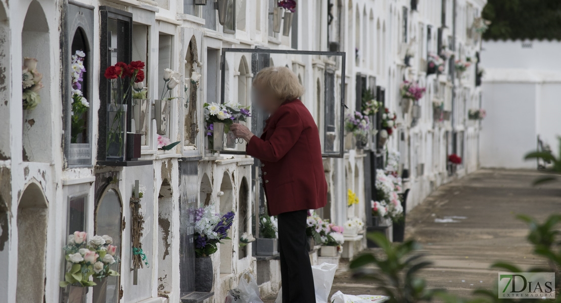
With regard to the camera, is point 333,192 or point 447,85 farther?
point 447,85

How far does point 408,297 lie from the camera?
3379 mm

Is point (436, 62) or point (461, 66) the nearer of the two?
point (436, 62)

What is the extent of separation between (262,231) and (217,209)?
343 centimetres

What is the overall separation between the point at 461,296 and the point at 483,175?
52.0 meters

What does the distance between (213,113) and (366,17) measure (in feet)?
60.9

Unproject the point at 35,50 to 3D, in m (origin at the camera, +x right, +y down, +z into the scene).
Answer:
(-1.44, -0.59, 9.59)

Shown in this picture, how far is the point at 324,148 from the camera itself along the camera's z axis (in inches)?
761

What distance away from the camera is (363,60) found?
32264mm

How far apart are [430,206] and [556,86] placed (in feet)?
101

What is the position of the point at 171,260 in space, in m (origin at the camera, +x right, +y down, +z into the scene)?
(-0.94, 0.94, 14.02)

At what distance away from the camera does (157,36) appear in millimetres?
13153

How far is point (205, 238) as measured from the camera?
1518 cm

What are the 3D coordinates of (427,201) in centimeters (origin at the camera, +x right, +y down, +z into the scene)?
(451, 153, 5018)

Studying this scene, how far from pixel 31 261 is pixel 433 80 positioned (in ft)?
157

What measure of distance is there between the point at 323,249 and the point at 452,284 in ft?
10.00

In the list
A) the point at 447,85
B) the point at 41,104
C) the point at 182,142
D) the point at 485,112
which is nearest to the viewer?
the point at 41,104

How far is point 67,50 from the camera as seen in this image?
10.0 meters

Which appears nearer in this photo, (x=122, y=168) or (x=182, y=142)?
(x=122, y=168)

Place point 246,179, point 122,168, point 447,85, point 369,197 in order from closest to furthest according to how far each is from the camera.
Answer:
point 122,168 < point 246,179 < point 369,197 < point 447,85

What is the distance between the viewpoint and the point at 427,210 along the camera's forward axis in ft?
148

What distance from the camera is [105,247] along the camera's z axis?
1074 cm

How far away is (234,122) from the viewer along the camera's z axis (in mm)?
14782
